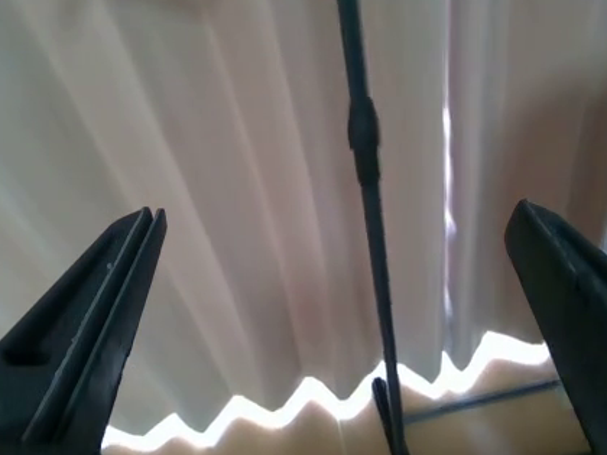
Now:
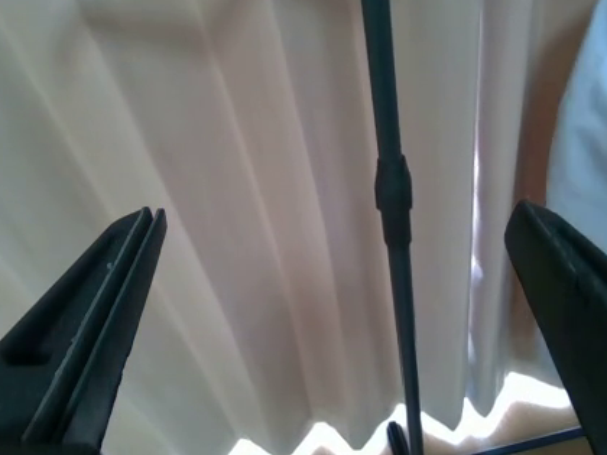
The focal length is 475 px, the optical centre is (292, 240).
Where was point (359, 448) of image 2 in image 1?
[344, 398]
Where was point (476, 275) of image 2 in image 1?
[450, 229]
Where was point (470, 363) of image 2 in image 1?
[447, 317]
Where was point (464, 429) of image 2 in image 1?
[442, 383]
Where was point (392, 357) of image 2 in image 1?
[376, 314]
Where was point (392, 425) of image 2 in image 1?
[377, 381]
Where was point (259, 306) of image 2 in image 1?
[252, 258]
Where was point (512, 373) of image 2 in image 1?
[490, 332]
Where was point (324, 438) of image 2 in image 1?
[313, 392]
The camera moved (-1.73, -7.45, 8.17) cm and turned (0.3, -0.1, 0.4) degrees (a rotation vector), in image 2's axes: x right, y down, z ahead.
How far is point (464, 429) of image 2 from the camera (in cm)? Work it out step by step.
Same point in image 1: (442, 383)
Lens distortion: small
Corrected for the turn = (442, 383) rotated by (-0.3, 0.1, -0.4) degrees = (444, 385)
Shift in y = 385 − 429 = -44 px
Pixels from centre = 385 − 240 = 145 px
Depth = (focal length × move down − pixels from centre × move ahead) / shift = (475 × (-7.45) − 145 × 8.17) / (-44) = (-3538.75 − 1184.65) / (-44) = -4723.4 / (-44) = 107.3 cm
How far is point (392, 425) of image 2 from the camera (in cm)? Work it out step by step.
Same point in image 1: (377, 381)
Lens distortion: small
Corrected for the turn = (377, 381) rotated by (-0.3, 0.1, -0.4) degrees = (379, 383)
Shift in y = 383 − 425 = -42 px
Pixels from centre = 383 − 240 = 143 px
Depth = (focal length × move down − pixels from centre × move ahead) / shift = (475 × (-7.45) − 143 × 8.17) / (-42) = (-3538.75 − 1168.31) / (-42) = -4707.06 / (-42) = 112.1 cm
